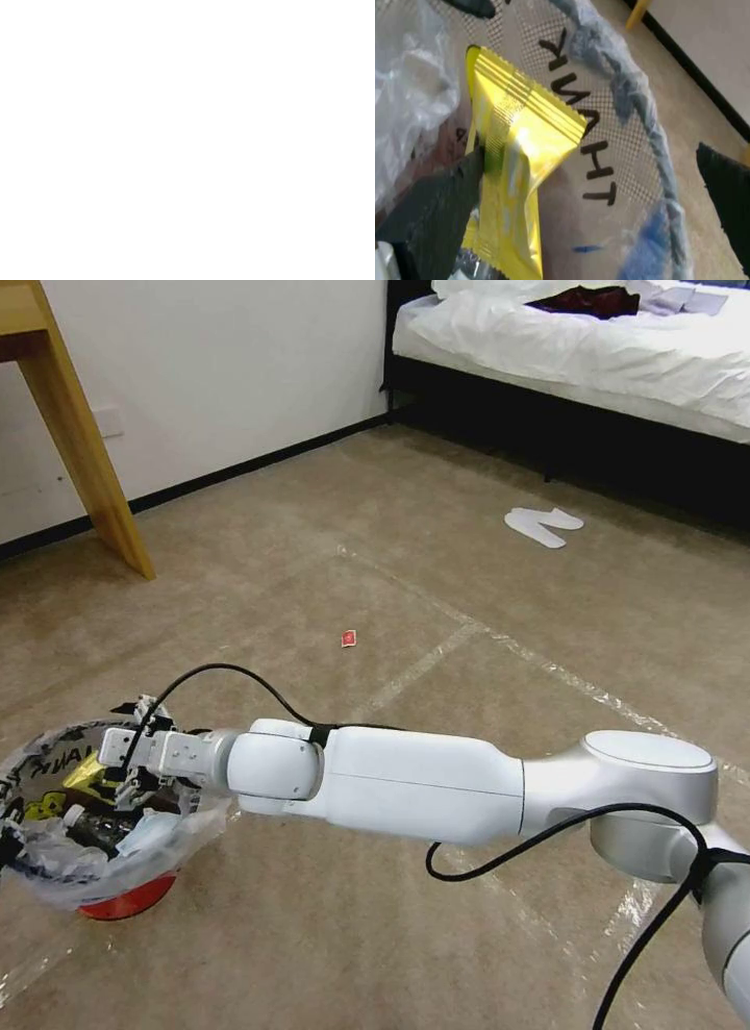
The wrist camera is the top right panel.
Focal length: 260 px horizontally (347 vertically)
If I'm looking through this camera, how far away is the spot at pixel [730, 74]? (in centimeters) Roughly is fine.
~129 cm

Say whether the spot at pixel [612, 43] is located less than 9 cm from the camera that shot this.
nope

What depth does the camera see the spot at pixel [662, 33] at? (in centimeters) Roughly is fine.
~140 cm

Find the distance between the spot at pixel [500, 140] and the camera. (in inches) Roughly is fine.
~5 in

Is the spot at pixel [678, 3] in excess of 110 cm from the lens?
yep

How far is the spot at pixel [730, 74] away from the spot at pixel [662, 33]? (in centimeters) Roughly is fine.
~38 cm

